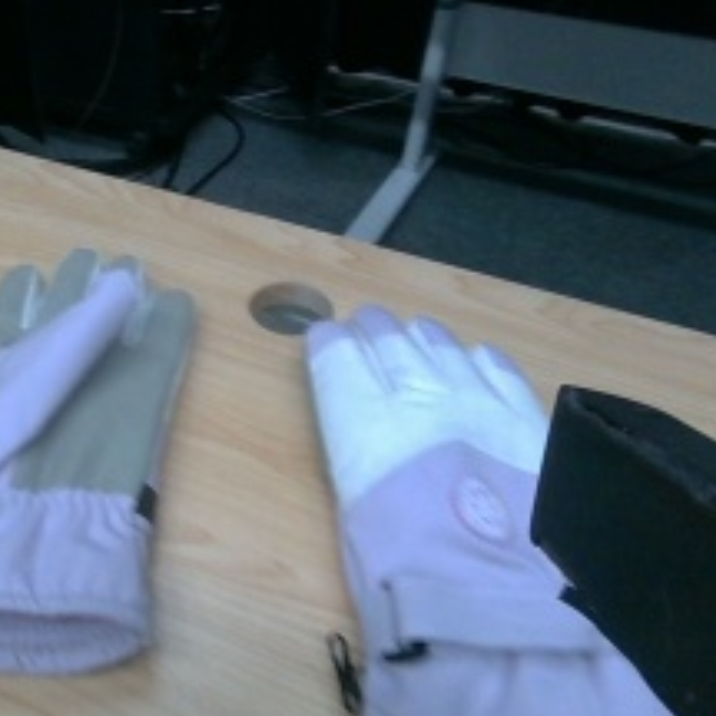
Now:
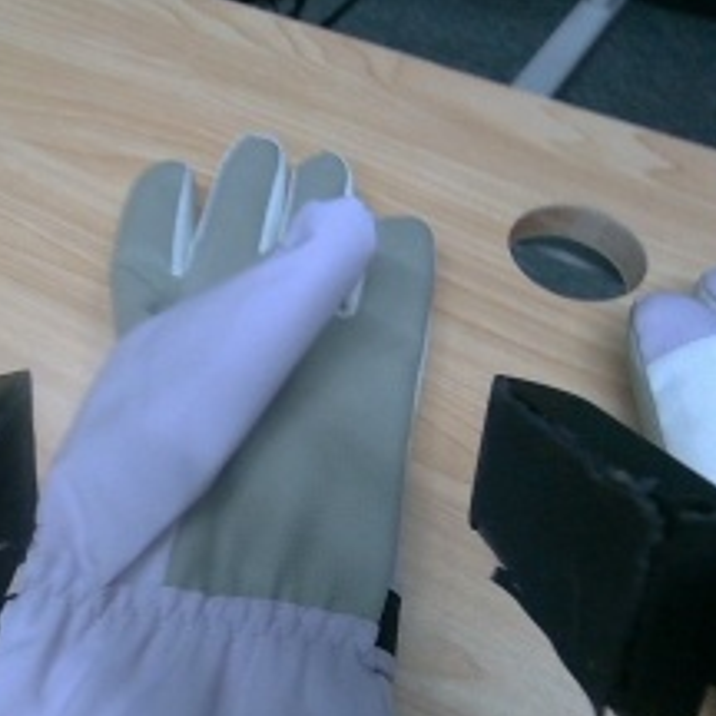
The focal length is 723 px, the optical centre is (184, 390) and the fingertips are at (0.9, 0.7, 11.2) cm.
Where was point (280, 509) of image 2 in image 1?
[80, 447]
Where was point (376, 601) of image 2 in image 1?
[135, 486]
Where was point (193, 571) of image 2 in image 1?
[27, 481]
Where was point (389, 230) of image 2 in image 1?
[163, 297]
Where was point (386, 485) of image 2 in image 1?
[145, 430]
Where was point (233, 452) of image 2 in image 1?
[51, 416]
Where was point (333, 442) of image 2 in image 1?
[115, 411]
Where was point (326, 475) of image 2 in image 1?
[109, 428]
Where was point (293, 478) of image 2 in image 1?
[89, 431]
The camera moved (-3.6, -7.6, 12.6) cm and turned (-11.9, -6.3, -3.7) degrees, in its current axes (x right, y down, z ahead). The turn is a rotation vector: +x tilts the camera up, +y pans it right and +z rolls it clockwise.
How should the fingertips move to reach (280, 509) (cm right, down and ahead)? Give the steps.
Same point in image 1: (80, 447)
Lens distortion: small
With the camera's turn undone = (80, 447) rotated by (11.9, 6.3, 3.7) degrees = (161, 292)
Shift in y = 292 - 509 = -217 px
Pixels from centre = 292 - 390 = -98 px
Depth = (focal length × move down - pixels from centre × move ahead) / shift = (723 × (-7.6) - (-98) × 12.6) / (-217) = (-5494.8 - (-1234.8)) / (-217) = -4260 / (-217) = 19.6 cm
Right of the camera = (x - centre x) × depth / focal length = (280 - 184) × 19.6 / 723 = 2.6 cm
Down from the camera = (y - centre y) × depth / focal length = (509 - 390) × 19.6 / 723 = 3.2 cm
From the fingertips = (right, down, depth) - fingertips = (2.6, 3.2, 19.6) - (0.9, 0.7, 11.2) = (1.7, 2.5, 8.4) cm
Between the fingers? no
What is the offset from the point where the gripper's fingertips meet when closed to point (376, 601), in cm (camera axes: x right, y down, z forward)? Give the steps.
Same point in image 1: (135, 486)
Lens distortion: small
With the camera's turn undone = (135, 486) rotated by (11.9, 6.3, 3.7) degrees = (214, 334)
Shift in y = 334 - 601 = -267 px
Pixels from centre = 334 - 390 = -56 px
Depth = (focal length × move down - pixels from centre × move ahead) / shift = (723 × (-7.6) - (-56) × 12.6) / (-267) = (-5494.8 - (-705.6)) / (-267) = -4789.2 / (-267) = 17.9 cm
Right of the camera = (x - centre x) × depth / focal length = (376 - 184) × 17.9 / 723 = 4.8 cm
Down from the camera = (y - centre y) × depth / focal length = (601 - 390) × 17.9 / 723 = 5.2 cm
From the fingertips = (right, down, depth) - fingertips = (4.8, 5.2, 17.9) - (0.9, 0.7, 11.2) = (3.9, 4.5, 6.7) cm
Between the fingers? no
